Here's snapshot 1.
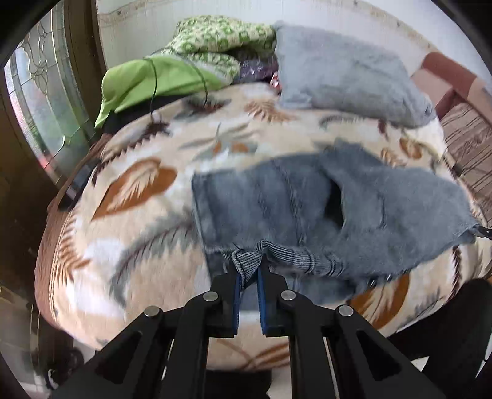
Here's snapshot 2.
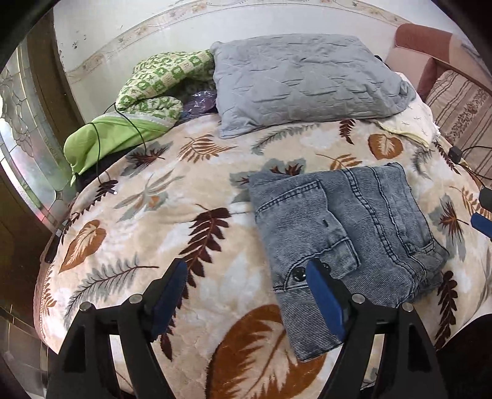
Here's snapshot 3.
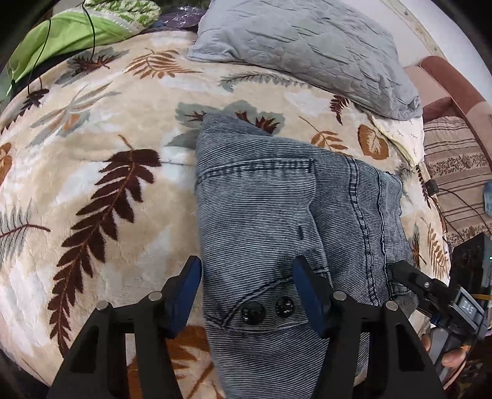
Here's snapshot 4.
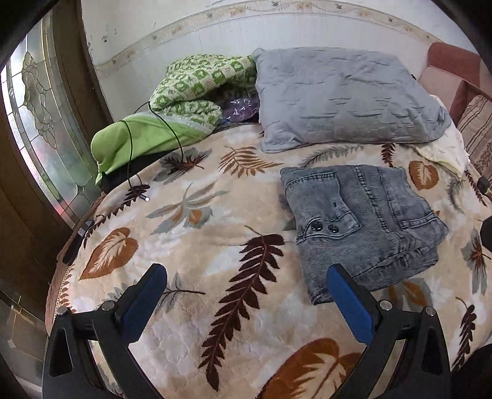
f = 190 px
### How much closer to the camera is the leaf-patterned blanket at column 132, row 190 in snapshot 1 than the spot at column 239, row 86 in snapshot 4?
32.9 cm.

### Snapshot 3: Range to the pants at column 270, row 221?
Approx. 11.9 cm.

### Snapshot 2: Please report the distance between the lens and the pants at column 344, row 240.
Approx. 16.8 cm.

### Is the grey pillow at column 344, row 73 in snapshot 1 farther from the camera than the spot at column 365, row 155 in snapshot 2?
Yes.

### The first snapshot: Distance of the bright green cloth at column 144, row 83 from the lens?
Approx. 36.7 cm.

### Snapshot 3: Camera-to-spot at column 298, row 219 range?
Approx. 12.3 cm.

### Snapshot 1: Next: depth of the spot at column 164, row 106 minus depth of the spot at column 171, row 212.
Approx. 14.8 cm.

